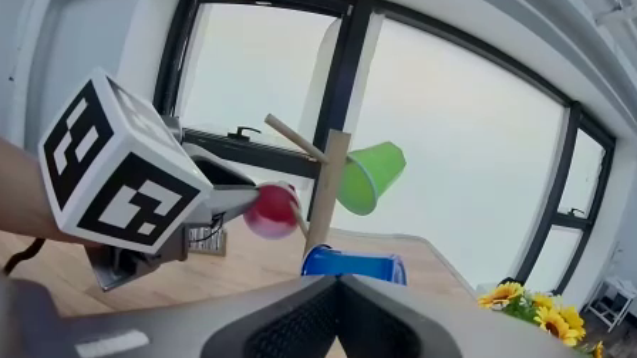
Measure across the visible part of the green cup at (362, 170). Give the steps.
True size ~ 5.1 cm
Edges: (347, 159), (387, 188)
Apparent size = sqrt((387 - 347)**2 + (188 - 159)**2) = 49 px
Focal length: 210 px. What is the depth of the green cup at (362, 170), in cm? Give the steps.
Depth = focal length * true size / apparent size = 210 * 5.1 / 49 = 21.9 cm
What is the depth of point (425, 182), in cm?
116.3
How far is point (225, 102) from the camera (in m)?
1.015
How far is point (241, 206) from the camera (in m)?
0.202
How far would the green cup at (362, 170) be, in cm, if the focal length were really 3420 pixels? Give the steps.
Depth = focal length * true size / apparent size = 3420 * 5.1 / 49 = 356.0 cm
